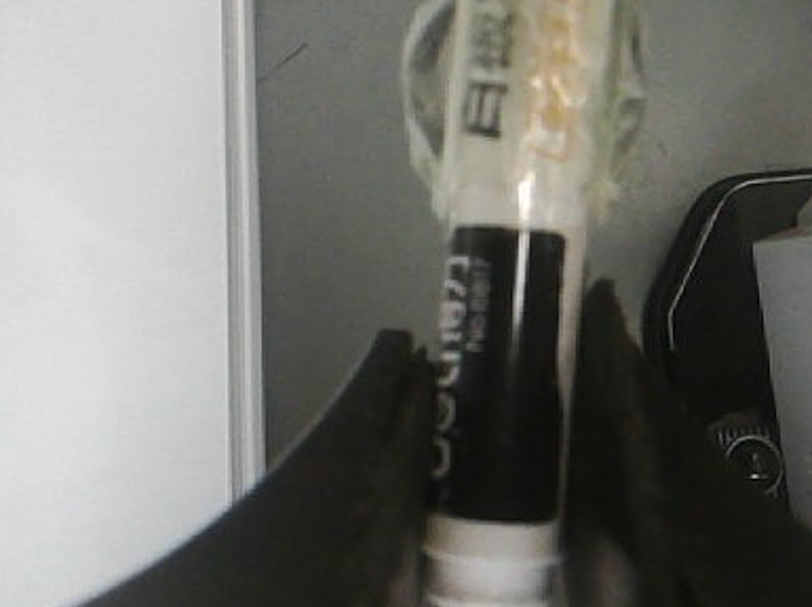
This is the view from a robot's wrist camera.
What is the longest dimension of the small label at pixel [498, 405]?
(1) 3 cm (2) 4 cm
1
